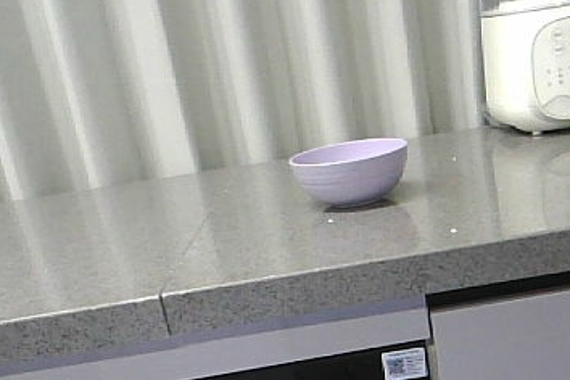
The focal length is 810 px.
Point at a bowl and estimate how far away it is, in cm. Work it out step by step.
Pixel: (346, 174)
Endpoints: (298, 182), (405, 164)
Size in the image = √((405 - 298)² + (182 - 164)²) = 109 px
Physical size ≈ 11.7 cm
Depth = focal length · physical size / size in the image = 810 · 11.7 / 109 = 86.9 cm
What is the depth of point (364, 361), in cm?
74.8
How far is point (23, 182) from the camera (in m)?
1.310
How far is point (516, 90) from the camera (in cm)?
112.5
